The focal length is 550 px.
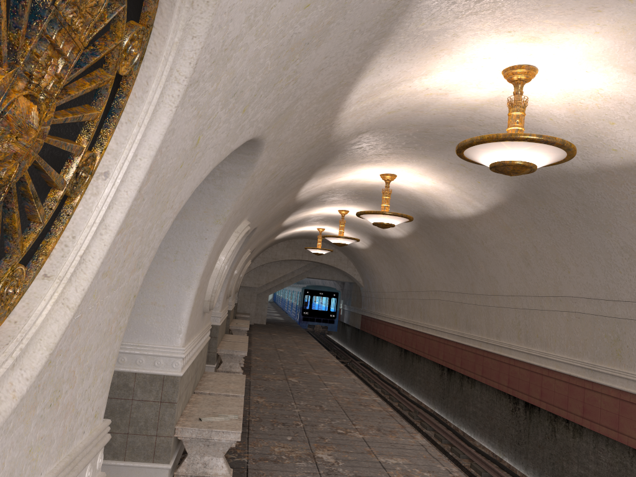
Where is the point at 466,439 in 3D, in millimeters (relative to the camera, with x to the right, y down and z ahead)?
(3154, 4278, 11727)

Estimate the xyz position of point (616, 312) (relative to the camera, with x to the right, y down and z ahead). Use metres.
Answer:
(4.03, 1.00, 7.44)

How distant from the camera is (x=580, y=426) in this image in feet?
27.3

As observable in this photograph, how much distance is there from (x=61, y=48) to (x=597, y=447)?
8897 mm

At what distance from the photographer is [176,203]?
8.13ft

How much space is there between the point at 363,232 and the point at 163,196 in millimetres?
15357

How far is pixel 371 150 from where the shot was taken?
7.75 metres

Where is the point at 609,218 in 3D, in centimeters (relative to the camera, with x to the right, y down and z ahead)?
(360, -24, 681)

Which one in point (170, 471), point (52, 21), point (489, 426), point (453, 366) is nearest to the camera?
point (52, 21)

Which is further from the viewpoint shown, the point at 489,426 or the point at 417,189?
the point at 489,426

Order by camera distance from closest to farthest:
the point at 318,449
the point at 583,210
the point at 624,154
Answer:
the point at 624,154
the point at 318,449
the point at 583,210

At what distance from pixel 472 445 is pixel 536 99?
8.11 metres

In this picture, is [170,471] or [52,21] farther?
[170,471]

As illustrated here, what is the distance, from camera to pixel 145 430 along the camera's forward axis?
4.94 meters

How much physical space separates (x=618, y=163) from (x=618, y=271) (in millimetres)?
1876

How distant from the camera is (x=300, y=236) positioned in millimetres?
22504

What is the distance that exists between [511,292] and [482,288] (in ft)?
4.23

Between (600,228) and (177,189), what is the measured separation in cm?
637

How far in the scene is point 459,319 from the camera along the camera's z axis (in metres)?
13.2

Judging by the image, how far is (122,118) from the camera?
4.16ft

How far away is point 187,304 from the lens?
5068 millimetres

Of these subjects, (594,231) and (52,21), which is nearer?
(52,21)

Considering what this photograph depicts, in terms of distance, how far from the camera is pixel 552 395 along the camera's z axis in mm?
8970
